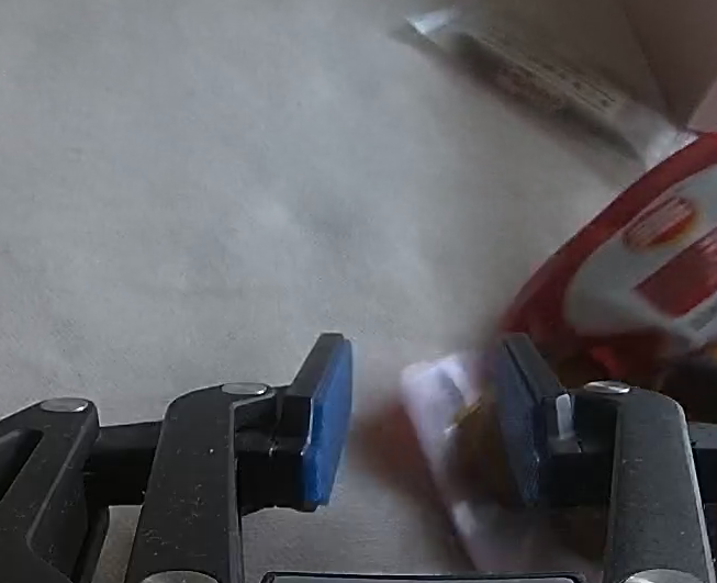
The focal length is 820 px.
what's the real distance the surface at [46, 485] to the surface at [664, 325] Around 14.9 cm.
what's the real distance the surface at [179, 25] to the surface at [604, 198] Around 14.9 cm.
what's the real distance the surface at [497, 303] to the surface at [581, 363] Around 3.3 cm.
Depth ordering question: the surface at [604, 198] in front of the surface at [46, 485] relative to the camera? No.
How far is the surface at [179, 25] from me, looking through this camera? 25.5 cm or so.
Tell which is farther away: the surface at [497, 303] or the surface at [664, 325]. That would be the surface at [497, 303].
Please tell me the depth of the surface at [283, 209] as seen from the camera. 22.0 cm.
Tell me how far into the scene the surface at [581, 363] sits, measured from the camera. 19.5 cm.
